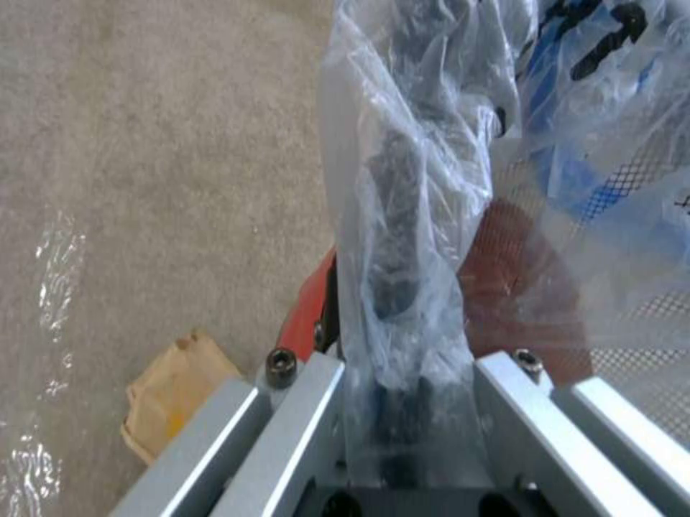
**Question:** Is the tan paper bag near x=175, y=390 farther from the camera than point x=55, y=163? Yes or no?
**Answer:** No

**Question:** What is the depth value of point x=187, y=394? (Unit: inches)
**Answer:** Roughly 13.0 inches.

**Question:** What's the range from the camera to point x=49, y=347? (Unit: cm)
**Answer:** Looks like 36.0 centimeters.

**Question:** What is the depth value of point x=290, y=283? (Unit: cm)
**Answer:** Roughly 51.5 centimeters.

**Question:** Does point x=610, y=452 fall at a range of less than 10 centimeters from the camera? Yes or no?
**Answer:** Yes

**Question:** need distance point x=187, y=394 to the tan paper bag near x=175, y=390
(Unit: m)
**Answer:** Straight line: 0.011 meters.

